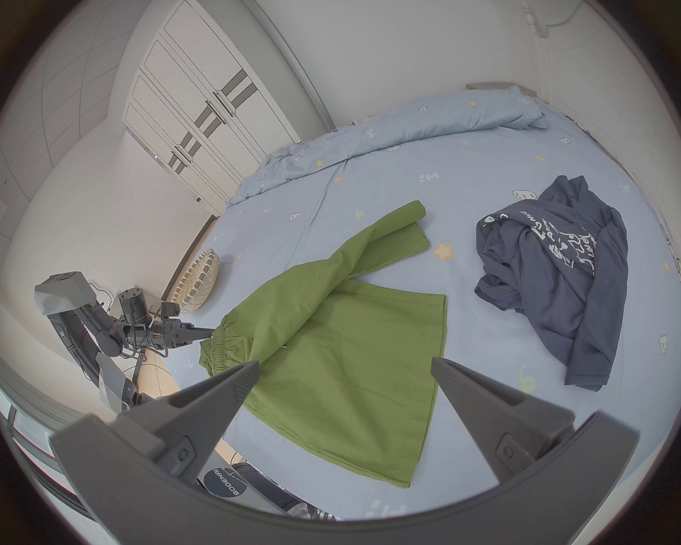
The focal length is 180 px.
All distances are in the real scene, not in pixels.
Q1. How far off is point 485,238 from point 340,358?
A1. ~299mm

Q2. depth of point 340,358
A2. ~266mm

Q3. How far would I have to move to get from point 408,409 to point 303,325 in a straight line?
A3. ~213mm

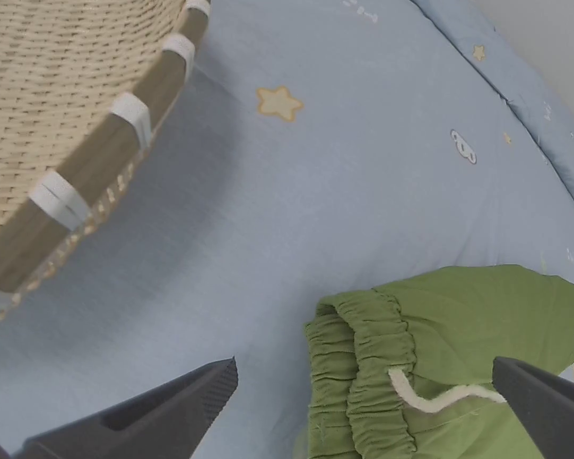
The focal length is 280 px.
Q4. How far off is point 390,167 from point 278,81?
A4. ~115mm

Q5. depth of point 330,240
A5. ~177mm

Q6. How far would I have to move to get from point 198,215 to point 330,240 in a straight line?
A6. ~82mm

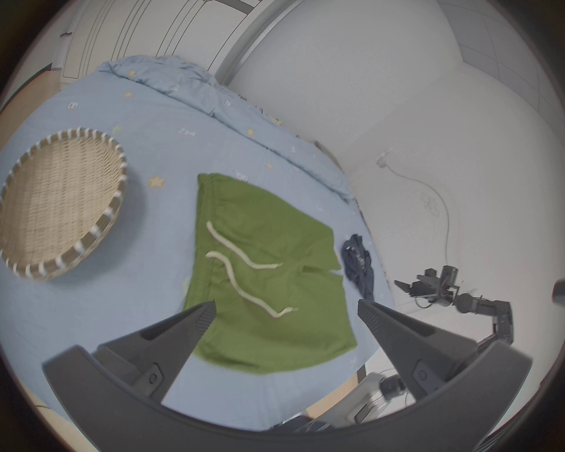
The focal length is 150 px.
Q7. How far off is point 408,223 from point 267,340?
A7. ~1262mm

Q8. depth of point 371,207
A8. ~1256mm

Q9. How far would I have to move to get from point 254,279 to point 394,122 in a straight line?
A9. ~2068mm

